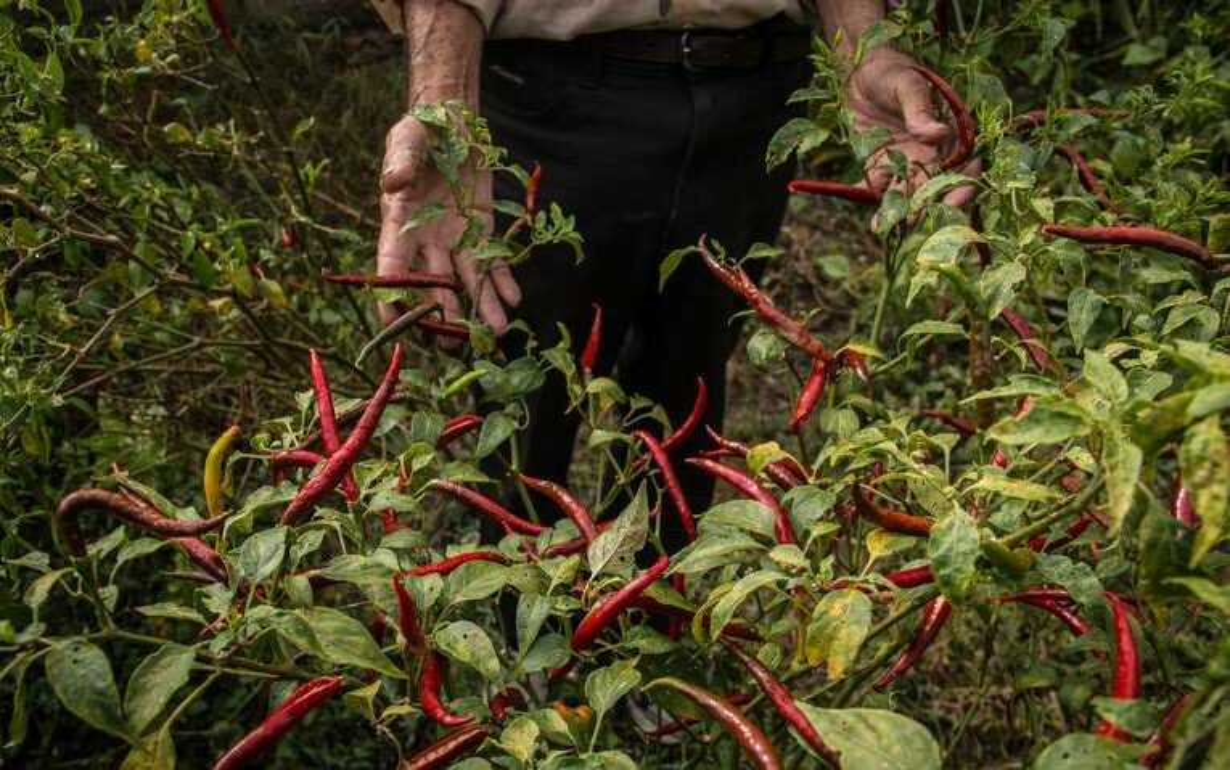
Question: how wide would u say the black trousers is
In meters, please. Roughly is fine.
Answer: 0.3 meters.

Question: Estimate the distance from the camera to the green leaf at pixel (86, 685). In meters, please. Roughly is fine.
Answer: 1.3 meters.

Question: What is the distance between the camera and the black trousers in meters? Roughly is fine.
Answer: 2.3 meters.

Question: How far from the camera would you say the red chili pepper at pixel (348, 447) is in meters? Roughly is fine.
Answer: 1.5 meters.

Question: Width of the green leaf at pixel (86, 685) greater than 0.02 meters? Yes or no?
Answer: Yes.

